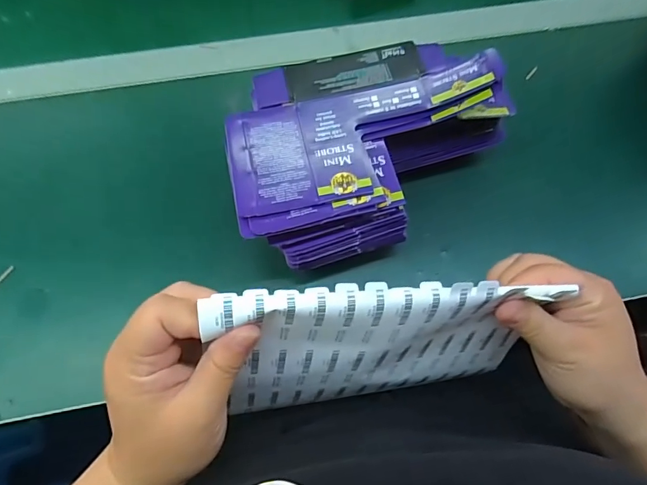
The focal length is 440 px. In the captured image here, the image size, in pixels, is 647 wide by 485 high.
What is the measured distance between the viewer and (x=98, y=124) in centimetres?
42.8

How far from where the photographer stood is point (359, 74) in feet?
1.160

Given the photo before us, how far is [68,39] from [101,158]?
1.659 feet

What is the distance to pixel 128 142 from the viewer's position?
1.402 feet

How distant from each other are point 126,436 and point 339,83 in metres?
0.285

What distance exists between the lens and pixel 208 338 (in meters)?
0.220

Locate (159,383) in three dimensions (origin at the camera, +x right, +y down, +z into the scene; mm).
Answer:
(-82, 71, 218)

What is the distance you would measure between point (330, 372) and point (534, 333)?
0.126m

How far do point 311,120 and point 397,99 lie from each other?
0.069m

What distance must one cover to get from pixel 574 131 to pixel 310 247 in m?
0.441

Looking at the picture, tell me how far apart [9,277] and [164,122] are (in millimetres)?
195

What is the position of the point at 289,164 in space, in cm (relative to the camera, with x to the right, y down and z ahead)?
(-2.4, -5.7, 31.6)

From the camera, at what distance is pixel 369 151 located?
13.08 inches

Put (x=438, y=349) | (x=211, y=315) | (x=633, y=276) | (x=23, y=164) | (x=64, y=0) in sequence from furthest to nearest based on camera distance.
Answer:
(x=64, y=0) > (x=633, y=276) > (x=23, y=164) > (x=438, y=349) > (x=211, y=315)

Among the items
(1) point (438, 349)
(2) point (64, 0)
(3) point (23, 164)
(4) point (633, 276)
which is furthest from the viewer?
(2) point (64, 0)

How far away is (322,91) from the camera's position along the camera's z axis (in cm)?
34.8

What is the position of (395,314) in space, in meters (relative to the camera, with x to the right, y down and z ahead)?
(0.039, 0.039, 0.236)

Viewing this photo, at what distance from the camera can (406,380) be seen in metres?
0.313

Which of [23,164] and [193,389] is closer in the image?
[193,389]

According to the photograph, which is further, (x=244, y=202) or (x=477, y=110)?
(x=477, y=110)

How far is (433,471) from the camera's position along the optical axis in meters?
0.208

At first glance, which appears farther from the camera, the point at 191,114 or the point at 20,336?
the point at 191,114

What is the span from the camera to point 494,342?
302 mm
